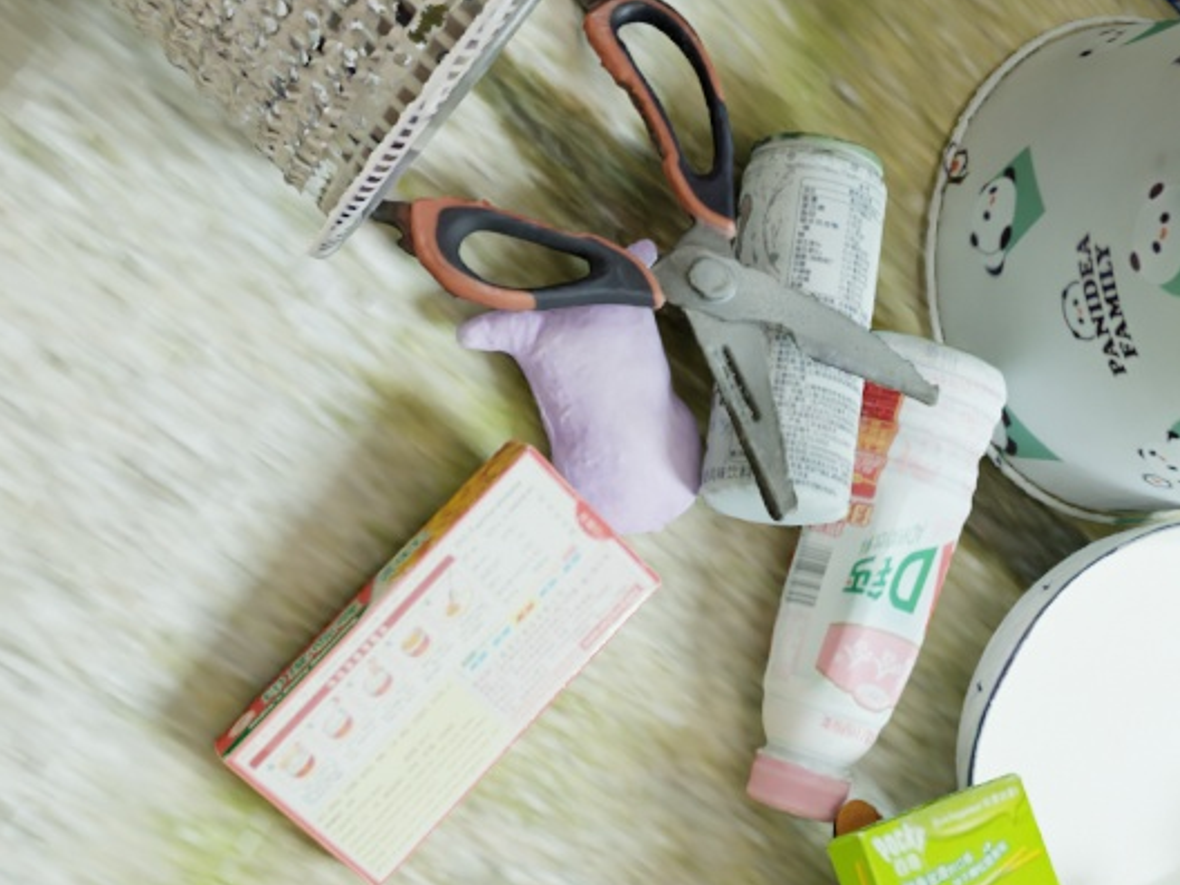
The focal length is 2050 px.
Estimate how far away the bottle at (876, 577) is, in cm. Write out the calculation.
Opposite edges: (947, 348), (783, 812)
True size ≈ 20.1 cm
Size in pixels = √((947 - 783)² + (812 - 348)²) = 492 px
Distance = focal length · true size / size in pixels = 2050 · 20.1 / 492 = 83.8 cm
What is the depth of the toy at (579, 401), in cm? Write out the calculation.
Opposite edges: (488, 312), (655, 531)
True size ≈ 10.5 cm
Size in pixels = √((655 - 488)² + (531 - 312)²) = 275 px
Distance = focal length · true size / size in pixels = 2050 · 10.5 / 275 = 78.3 cm
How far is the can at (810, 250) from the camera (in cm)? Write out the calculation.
Opposite edges: (820, 136), (771, 522)
True size ≈ 15.3 cm
Size in pixels = √((820 - 771)² + (522 - 136)²) = 389 px
Distance = focal length · true size / size in pixels = 2050 · 15.3 / 389 = 80.6 cm
